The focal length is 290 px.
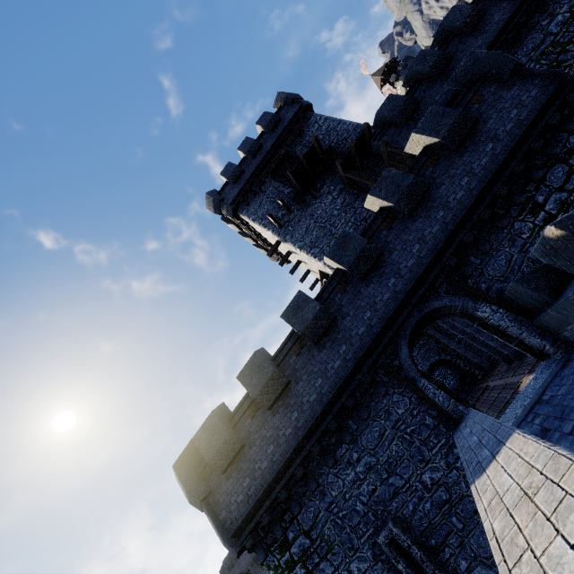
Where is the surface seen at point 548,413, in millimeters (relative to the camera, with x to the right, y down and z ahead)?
(5814, 2802, 6383)

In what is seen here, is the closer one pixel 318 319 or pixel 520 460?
pixel 520 460

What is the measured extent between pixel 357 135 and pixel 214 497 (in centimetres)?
2166

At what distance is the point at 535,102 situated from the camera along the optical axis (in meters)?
10.1

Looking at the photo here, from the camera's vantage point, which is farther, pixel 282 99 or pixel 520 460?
pixel 282 99

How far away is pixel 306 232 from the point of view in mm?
19031

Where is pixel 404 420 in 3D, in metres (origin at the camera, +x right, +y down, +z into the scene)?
(3.82, 4.31, 9.30)

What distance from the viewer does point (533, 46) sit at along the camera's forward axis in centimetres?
1423

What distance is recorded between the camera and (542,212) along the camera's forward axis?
941 cm

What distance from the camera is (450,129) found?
10.7 m

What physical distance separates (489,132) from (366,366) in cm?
965

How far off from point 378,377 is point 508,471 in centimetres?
738

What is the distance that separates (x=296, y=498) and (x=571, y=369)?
900 cm

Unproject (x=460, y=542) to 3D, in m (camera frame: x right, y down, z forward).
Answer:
(4.74, 6.97, 7.84)

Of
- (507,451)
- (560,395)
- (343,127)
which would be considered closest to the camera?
(507,451)

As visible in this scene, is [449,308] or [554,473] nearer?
[554,473]

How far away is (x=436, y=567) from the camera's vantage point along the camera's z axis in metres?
7.77

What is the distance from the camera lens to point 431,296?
33.1ft

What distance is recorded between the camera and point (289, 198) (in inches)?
813

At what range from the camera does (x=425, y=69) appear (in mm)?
15422

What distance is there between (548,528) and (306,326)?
910 cm

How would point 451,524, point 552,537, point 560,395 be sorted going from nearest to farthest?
point 552,537
point 560,395
point 451,524

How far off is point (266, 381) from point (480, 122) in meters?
12.6
